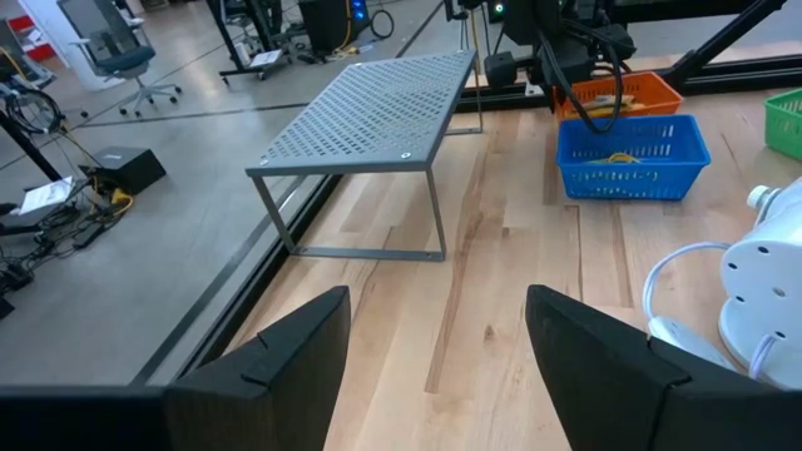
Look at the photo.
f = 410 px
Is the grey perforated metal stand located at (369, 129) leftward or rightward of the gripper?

left

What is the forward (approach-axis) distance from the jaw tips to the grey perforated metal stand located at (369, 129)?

380 millimetres

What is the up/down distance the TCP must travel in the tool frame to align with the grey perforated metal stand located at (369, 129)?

4 millimetres up

